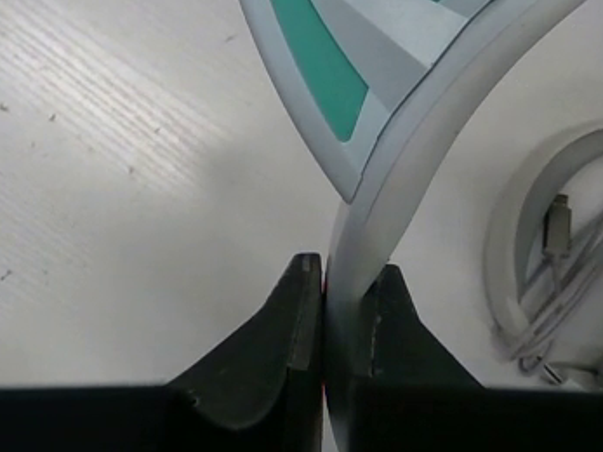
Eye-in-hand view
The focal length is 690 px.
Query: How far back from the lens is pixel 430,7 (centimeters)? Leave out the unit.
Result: 10.6
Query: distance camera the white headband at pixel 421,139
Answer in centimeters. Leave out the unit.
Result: 11.3
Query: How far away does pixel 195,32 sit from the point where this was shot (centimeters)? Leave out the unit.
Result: 40.9
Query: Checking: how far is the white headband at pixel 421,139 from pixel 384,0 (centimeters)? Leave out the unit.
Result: 2.3
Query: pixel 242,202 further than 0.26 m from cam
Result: Yes
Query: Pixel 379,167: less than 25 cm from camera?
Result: Yes
